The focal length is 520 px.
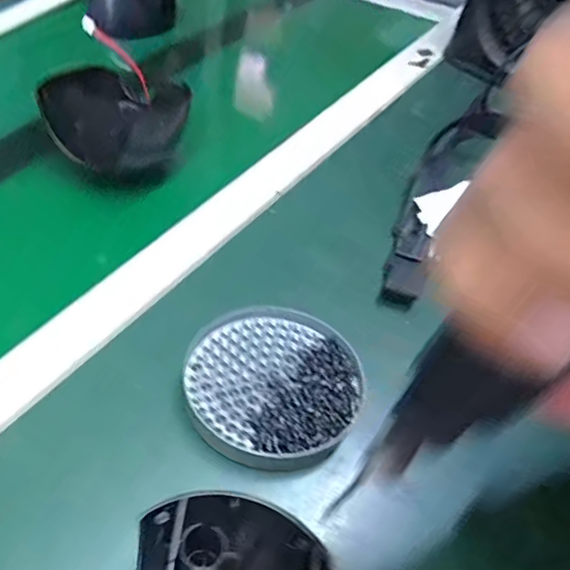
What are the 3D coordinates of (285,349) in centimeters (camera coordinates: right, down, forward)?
(-0.3, 4.8, 36.7)

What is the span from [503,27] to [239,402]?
50.2cm

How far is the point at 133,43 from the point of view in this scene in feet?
2.373

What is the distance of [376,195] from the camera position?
1.748 ft

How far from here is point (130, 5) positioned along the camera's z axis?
0.693m

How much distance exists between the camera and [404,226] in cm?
46.8

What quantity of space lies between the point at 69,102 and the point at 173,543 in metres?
0.390

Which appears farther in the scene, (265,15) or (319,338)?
(265,15)

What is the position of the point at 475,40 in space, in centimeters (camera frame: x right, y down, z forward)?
(17.9, -23.5, 68.0)

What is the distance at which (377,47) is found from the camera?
96.2cm

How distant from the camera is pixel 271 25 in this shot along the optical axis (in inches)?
39.63

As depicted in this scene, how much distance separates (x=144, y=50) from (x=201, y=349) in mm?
524

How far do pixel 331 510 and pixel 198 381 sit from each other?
0.115 m

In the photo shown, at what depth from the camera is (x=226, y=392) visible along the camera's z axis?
0.334 m

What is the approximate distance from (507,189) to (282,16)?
930 mm

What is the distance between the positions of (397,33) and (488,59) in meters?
0.297

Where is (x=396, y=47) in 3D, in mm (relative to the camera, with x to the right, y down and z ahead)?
(143, -333, 951)

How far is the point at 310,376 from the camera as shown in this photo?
1.145 feet

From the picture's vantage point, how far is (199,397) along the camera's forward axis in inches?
12.92
